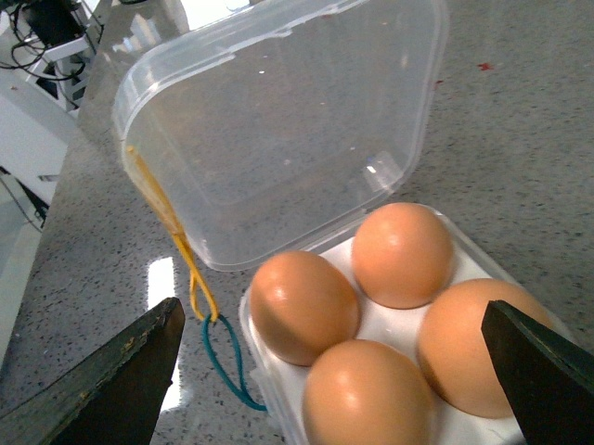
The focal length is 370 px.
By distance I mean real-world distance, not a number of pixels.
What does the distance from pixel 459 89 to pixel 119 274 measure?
0.289 metres

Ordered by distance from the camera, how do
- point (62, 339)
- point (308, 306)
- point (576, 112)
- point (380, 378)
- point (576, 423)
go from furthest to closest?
point (576, 112) → point (62, 339) → point (308, 306) → point (380, 378) → point (576, 423)

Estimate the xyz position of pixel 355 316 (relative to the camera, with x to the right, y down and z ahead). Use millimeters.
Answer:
(22, 34, 141)

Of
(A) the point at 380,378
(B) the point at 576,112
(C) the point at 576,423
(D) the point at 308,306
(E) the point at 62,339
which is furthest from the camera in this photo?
(B) the point at 576,112

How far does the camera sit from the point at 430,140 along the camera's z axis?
26.1cm

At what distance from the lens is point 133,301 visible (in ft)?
0.735

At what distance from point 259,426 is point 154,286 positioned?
0.363 feet

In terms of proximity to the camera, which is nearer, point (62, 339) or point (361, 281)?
point (361, 281)

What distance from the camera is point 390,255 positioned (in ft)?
0.460

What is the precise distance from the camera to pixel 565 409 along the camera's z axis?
0.241 ft

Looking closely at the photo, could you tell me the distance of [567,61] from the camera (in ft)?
0.939

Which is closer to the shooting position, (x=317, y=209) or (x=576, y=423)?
(x=576, y=423)

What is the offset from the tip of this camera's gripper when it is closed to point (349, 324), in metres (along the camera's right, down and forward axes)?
(0.011, 0.014, 0.037)

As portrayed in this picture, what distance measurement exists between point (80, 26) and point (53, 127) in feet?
1.219

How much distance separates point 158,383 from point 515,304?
0.105 meters

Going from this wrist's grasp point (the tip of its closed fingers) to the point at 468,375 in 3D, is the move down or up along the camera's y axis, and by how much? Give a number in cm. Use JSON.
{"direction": "down", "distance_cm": 2.2}

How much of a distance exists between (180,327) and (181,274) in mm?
135

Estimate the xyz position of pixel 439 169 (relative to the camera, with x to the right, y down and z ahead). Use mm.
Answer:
(93, -38, 241)

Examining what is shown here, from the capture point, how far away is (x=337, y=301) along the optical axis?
0.136 m

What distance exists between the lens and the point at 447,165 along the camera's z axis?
0.241 metres

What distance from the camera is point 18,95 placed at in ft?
3.423

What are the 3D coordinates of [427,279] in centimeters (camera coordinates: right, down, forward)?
(4.9, 2.0, 14.0)

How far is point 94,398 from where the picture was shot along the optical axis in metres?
0.065

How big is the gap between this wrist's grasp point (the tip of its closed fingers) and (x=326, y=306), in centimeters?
3.4

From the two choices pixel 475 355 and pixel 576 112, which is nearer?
pixel 475 355

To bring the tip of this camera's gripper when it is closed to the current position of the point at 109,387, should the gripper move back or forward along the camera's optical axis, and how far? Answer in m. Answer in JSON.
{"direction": "back", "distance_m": 0.032}
